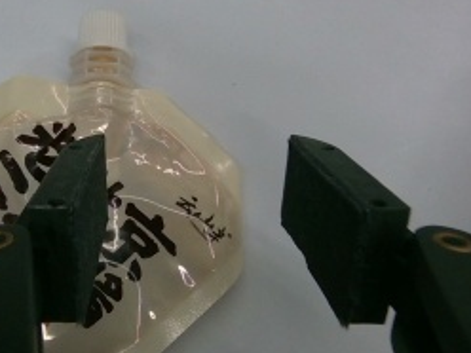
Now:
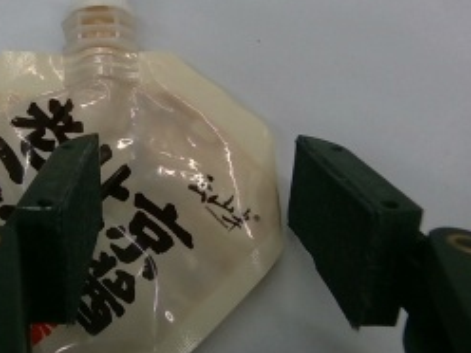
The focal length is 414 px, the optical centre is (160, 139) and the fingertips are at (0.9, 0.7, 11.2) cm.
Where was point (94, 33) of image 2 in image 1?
[98, 69]
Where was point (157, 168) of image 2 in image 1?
[147, 186]
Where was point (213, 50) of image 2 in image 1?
[197, 91]
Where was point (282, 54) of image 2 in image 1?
[252, 98]
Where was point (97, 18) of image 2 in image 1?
[102, 56]
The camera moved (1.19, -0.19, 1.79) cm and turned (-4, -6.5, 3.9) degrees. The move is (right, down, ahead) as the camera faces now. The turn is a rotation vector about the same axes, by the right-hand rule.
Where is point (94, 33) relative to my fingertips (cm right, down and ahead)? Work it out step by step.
In image 1: (98, 69)
Lens distortion: small
Without the rotation = (98, 69) rotated by (4, 6.5, -3.9) degrees = (139, 43)
Disparity in x = 139 - 94 = 45 px
Pixels from centre = 139 - 160 = -21 px
Depth = (focal length * move right - pixels from centre * move ahead) / disparity = (414 * 1.19 - (-21) * 1.79) / 45 = (492.66 - (-37.59)) / 45 = 530.25 / 45 = 11.8 cm
Right of the camera = (x - centre x) * depth / focal length = (94 - 160) * 11.8 / 414 = -1.9 cm
Down from the camera = (y - centre y) * depth / focal length = (33 - 139) * 11.8 / 414 = -3.0 cm
Offset = (right, down, depth) - fingertips = (-1.9, -3.0, 11.8) - (0.9, 0.7, 11.2) = (-2.8, -3.7, 0.6) cm
Between the fingers? no
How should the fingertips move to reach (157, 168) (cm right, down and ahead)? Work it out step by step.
In image 1: (147, 186)
Lens distortion: small
Without the rotation = (147, 186) rotated by (4, 6.5, -3.9) degrees = (196, 156)
Disparity in x = 196 - 157 = 39 px
Pixels from centre = 196 - 160 = 36 px
Depth = (focal length * move right - pixels from centre * move ahead) / disparity = (414 * 1.19 - 36 * 1.79) / 39 = (492.66 - 64.44) / 39 = 428.22 / 39 = 11.0 cm
Right of the camera = (x - centre x) * depth / focal length = (157 - 160) * 11.0 / 414 = -0.1 cm
Down from the camera = (y - centre y) * depth / focal length = (168 - 139) * 11.0 / 414 = 0.8 cm
Offset = (right, down, depth) - fingertips = (-0.1, 0.8, 11.0) - (0.9, 0.7, 11.2) = (-1.0, 0.1, -0.2) cm
Between the fingers? yes
